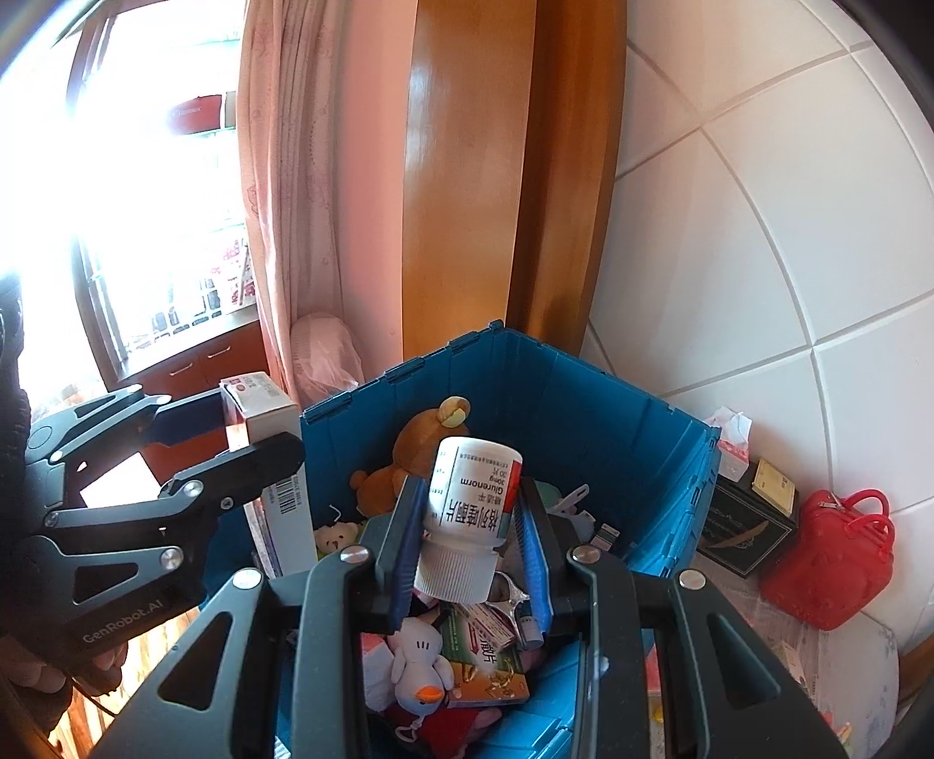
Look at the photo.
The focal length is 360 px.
<question>If the arm on the image's left takes whichever of the two is further left, which does it take, the tissue pack or the brown bear?</question>
<answer>The brown bear.</answer>
<question>Drawing a vertical divider line midway between the white duck plush and the tissue pack, which side of it is the white duck plush on, right or left?</question>
<answer>Left.</answer>
<question>Would it be incorrect to say the tissue pack sits farther from the lens than the white pill bottle near 467,502?</question>
<answer>No.</answer>
<question>Suppose the lens is sharp at the distance of the white pill bottle near 467,502. Is the brown bear blurry from being behind the focus or in front of the focus?</question>
<answer>Behind the focus.</answer>
<question>Which direction, right or left, would a camera pan that heads away from the black box near 748,526?</question>
<answer>Left.</answer>
